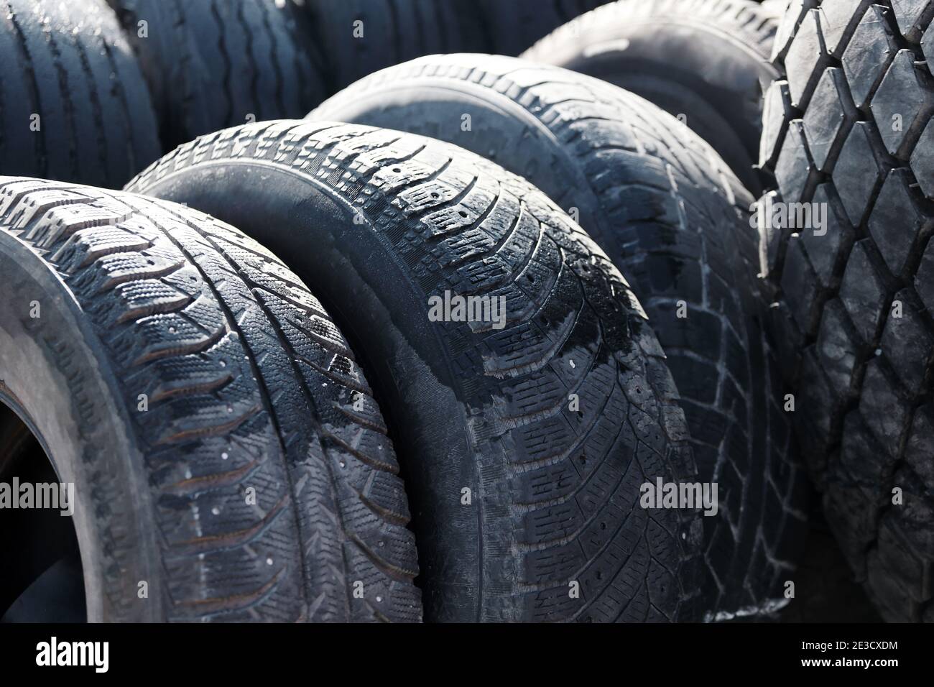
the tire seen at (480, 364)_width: 7.8 in
